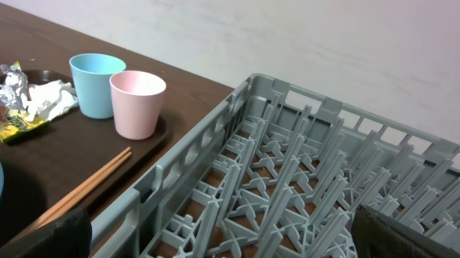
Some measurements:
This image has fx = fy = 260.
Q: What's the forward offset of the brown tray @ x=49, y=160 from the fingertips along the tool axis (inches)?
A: 7.8 inches.
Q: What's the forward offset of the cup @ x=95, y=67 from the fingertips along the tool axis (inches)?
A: 13.0 inches.
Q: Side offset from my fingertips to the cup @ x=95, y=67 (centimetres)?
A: 20.1 centimetres left.
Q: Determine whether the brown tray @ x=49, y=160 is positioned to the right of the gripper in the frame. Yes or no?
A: No.
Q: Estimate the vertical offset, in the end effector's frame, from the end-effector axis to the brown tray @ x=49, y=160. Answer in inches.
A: 3.4 inches down.
